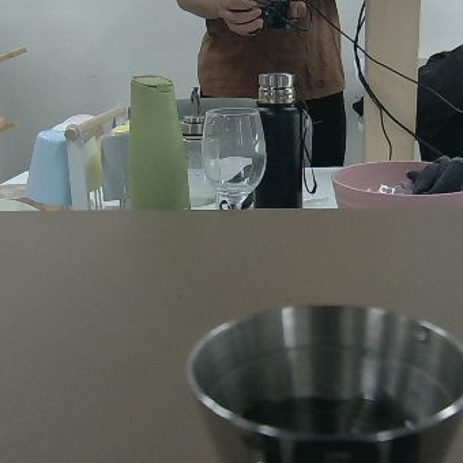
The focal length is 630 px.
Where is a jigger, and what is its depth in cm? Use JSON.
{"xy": [332, 403], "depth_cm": 20.4}
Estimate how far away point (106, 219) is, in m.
0.640
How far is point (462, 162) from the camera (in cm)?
76.3
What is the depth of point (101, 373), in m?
0.355
